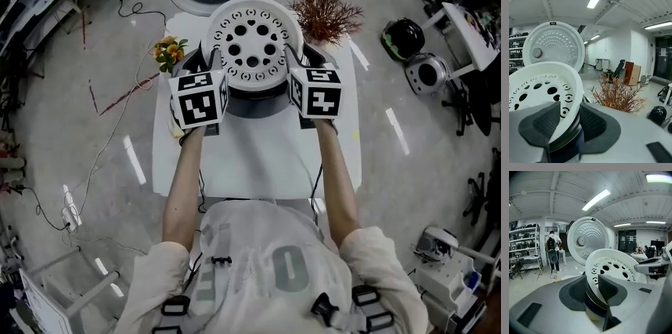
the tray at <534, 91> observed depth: 15 cm
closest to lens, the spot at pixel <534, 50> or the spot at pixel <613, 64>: the spot at pixel <534, 50>
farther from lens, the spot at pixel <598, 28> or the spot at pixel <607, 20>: the spot at pixel <598, 28>
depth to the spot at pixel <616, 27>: 296 cm
